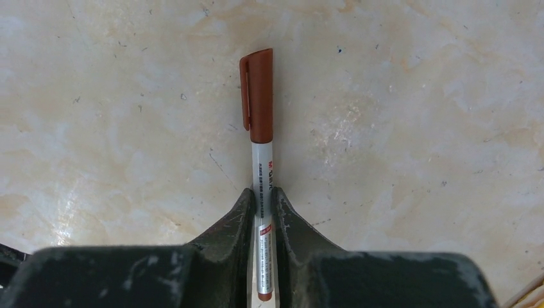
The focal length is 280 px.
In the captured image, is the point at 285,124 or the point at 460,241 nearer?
the point at 285,124

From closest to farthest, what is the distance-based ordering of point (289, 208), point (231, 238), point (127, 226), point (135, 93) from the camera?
point (231, 238) → point (289, 208) → point (135, 93) → point (127, 226)

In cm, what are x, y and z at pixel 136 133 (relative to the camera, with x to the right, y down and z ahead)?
(-6.9, -1.1, 14.0)

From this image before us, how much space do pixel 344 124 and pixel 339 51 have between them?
3.5 cm

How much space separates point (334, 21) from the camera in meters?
0.121

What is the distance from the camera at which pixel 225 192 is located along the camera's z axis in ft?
0.496

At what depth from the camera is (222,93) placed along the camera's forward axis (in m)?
0.133

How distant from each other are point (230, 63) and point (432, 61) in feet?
0.305

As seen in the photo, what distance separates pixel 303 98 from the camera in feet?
0.437

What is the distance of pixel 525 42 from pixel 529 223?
10.1 cm

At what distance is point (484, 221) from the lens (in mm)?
156

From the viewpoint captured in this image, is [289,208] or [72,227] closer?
[289,208]

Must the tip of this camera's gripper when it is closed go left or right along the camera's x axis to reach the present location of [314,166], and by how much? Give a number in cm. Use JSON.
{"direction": "right", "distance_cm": 2.6}

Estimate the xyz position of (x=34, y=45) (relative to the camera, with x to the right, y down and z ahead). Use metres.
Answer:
(-0.110, -0.051, 0.126)

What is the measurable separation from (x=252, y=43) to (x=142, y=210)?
0.357 feet

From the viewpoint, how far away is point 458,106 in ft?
0.438

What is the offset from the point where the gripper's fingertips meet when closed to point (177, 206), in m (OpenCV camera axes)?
(-0.049, 0.008, 0.006)

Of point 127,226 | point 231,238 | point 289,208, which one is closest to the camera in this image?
point 231,238

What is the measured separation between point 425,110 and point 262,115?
80mm

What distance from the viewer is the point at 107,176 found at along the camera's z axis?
0.149 metres

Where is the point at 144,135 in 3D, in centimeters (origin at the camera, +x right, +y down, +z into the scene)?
(-6.5, -1.0, 14.1)

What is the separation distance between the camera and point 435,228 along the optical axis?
0.517 feet

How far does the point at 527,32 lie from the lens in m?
0.122

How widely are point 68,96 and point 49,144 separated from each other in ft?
0.098

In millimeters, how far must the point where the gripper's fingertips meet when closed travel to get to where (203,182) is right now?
34

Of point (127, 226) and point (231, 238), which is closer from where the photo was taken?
point (231, 238)

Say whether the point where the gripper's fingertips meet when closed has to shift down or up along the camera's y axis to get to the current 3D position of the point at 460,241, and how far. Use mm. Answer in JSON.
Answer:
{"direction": "down", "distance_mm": 30}
